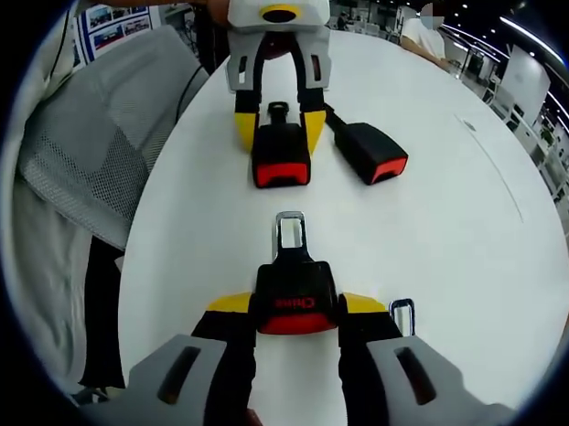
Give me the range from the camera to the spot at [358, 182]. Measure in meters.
0.183 meters
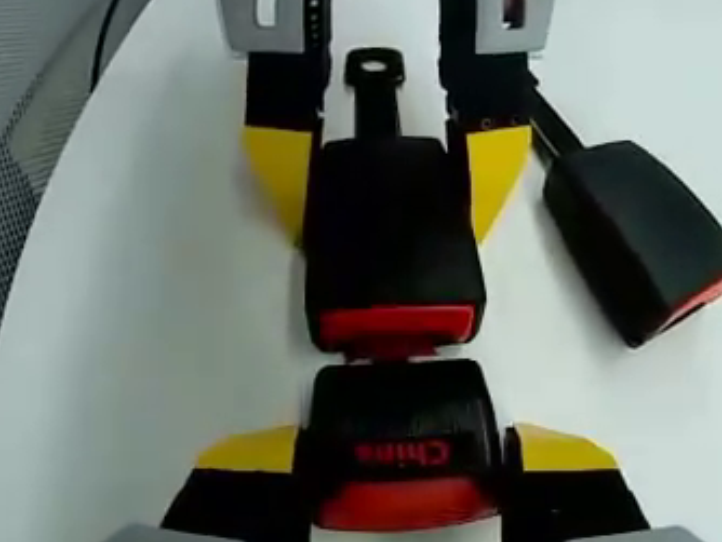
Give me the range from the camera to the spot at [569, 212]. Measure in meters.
0.156 meters
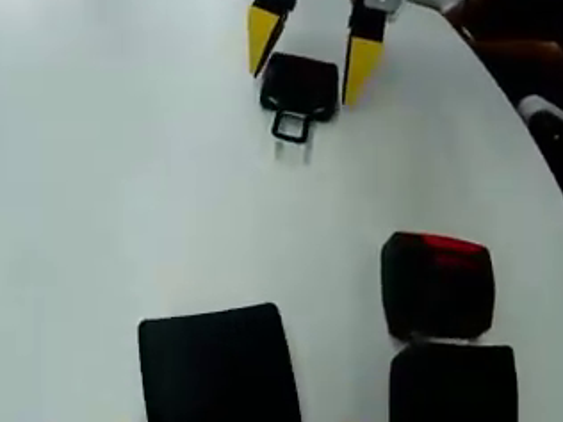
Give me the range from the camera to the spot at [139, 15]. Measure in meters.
0.346 meters
